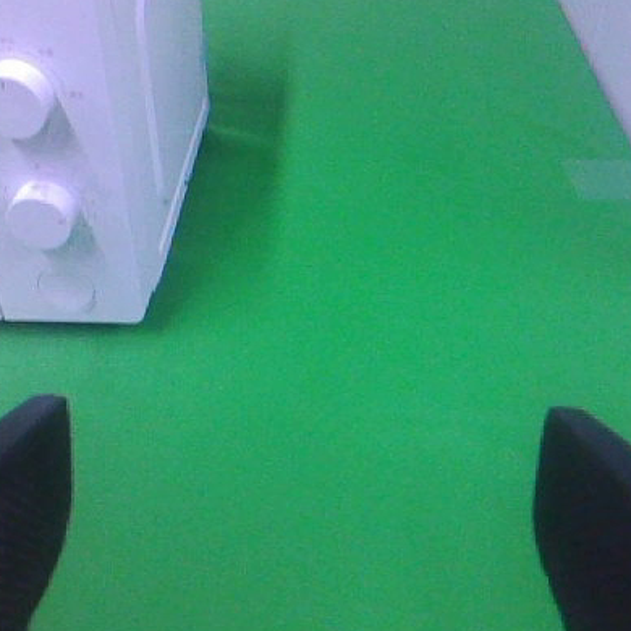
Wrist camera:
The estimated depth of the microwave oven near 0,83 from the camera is 16 inches.
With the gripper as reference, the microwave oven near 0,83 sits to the left.
